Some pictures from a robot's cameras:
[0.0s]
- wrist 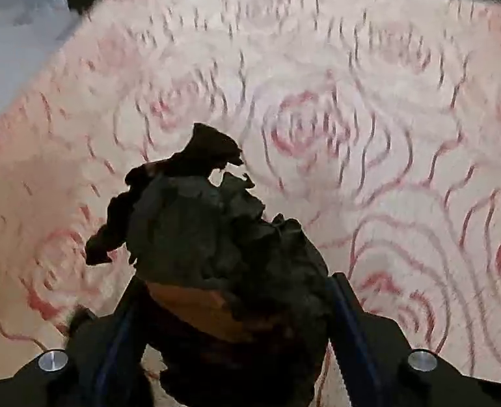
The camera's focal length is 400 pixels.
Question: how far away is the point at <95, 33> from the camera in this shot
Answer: 37.4 centimeters.

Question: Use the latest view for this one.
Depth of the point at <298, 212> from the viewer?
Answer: 21.4 centimeters.

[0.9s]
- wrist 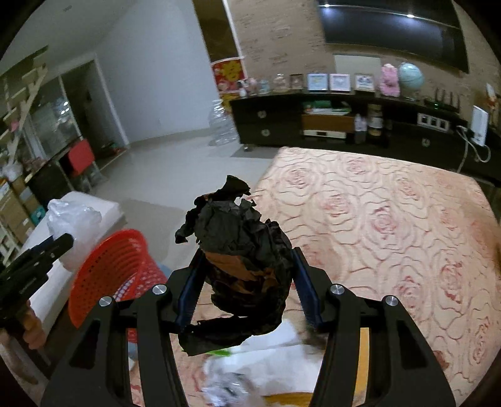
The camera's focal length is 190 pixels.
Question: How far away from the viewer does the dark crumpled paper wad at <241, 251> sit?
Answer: 8.7 centimeters.

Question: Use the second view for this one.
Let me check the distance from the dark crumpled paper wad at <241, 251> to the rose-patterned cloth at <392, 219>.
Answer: 31.3 centimeters.

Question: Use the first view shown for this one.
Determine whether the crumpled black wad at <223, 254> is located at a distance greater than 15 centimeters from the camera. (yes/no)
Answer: No.

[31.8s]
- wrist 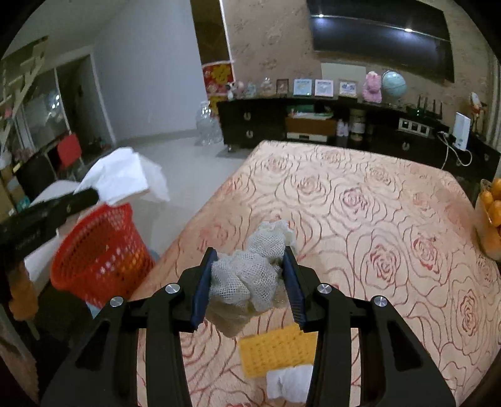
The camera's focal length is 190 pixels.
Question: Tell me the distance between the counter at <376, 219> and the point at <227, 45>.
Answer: 184.5 centimeters.

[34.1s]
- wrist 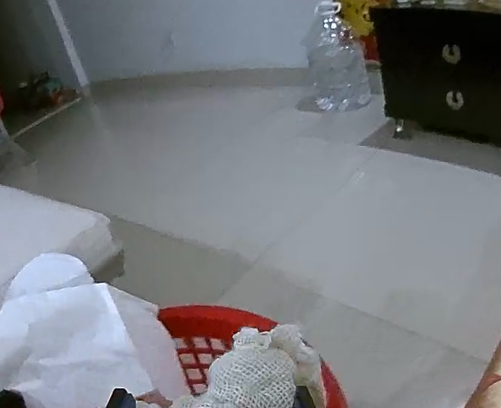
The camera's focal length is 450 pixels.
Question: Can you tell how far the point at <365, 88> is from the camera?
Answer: 171.2 centimeters.

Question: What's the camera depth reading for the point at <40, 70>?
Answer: 375.1 centimeters.

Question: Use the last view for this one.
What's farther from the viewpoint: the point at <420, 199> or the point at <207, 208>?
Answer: The point at <207, 208>.

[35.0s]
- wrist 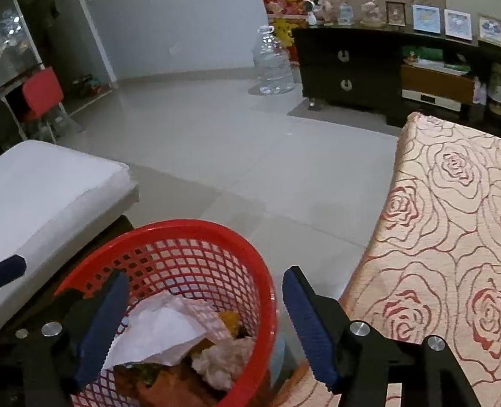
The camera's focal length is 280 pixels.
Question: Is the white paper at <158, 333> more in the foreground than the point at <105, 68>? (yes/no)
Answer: Yes.

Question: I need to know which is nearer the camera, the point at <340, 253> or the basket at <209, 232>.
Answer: The basket at <209, 232>.

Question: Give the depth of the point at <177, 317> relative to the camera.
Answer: 24.7 centimeters.

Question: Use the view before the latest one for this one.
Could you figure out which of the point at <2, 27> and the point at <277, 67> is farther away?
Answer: The point at <2, 27>.

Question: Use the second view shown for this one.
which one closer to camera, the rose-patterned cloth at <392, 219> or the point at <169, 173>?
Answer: The rose-patterned cloth at <392, 219>.

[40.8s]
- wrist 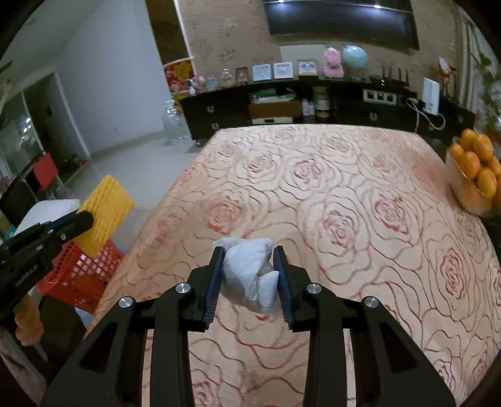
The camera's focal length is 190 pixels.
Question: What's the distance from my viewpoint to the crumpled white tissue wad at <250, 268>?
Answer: 9.5 centimeters.

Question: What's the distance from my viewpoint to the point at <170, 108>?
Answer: 156.5 centimeters.

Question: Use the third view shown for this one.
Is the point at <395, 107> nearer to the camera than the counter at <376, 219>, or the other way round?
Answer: The counter at <376, 219>.

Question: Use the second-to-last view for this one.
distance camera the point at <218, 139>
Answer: 138.4 centimeters.

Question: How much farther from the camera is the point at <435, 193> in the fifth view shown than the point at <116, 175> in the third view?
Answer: 13.5 centimeters.

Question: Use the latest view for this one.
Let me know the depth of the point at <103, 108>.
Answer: 188.3 centimeters.

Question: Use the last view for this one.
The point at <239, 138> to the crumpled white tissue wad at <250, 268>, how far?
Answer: 46.4 centimeters.

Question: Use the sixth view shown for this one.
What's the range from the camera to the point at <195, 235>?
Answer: 27.2 centimeters.

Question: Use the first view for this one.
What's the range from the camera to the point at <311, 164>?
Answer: 23.4 centimeters.

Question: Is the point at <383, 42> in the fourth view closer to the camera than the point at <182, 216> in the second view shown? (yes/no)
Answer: No.

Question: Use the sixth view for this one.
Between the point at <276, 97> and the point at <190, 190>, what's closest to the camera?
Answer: The point at <190, 190>.

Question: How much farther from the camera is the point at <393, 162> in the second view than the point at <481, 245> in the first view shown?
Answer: 19.9 centimeters.

